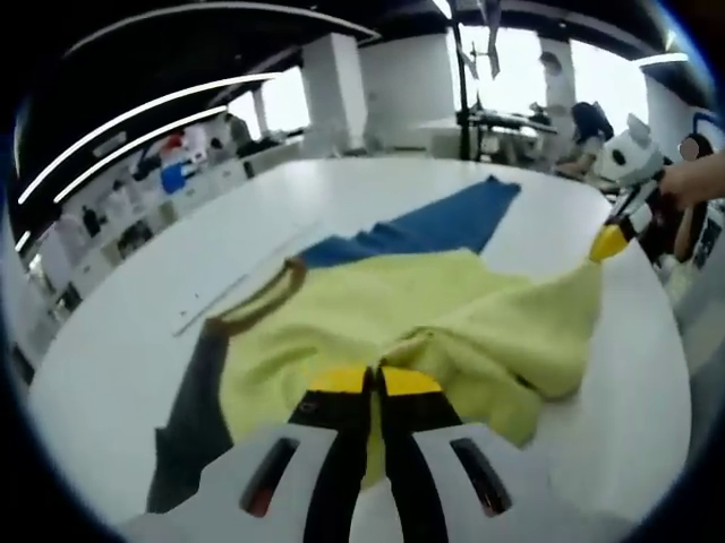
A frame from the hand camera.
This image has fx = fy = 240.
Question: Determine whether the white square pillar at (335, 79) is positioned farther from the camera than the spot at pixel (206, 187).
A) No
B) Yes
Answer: B

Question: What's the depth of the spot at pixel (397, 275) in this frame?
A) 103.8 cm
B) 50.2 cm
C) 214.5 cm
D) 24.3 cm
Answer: D

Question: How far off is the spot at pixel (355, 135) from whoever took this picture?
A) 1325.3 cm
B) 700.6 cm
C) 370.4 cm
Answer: C

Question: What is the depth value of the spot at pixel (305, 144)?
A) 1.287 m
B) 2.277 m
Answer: B

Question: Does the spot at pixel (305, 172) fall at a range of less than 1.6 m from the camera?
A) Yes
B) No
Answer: A

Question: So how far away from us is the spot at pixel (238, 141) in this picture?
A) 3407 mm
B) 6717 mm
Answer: A

